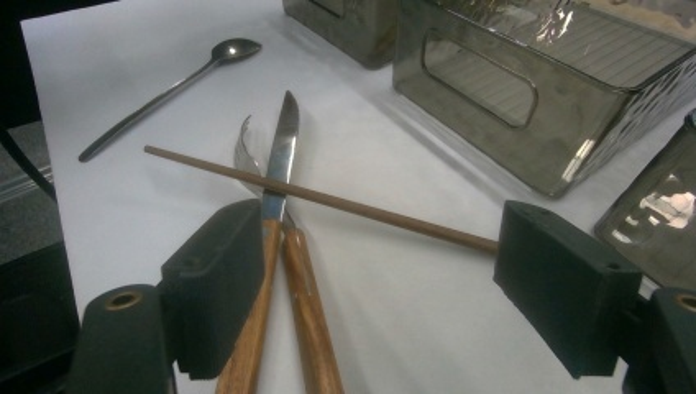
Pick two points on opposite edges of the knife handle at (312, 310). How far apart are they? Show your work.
Real span ≈ 1.3 cm
Edge pixels: (294, 314), (323, 309)
Apparent span = √((323 - 294)² + (314 - 309)²) = 29 px
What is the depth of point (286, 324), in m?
0.167
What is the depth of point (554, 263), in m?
0.077
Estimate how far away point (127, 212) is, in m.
0.212
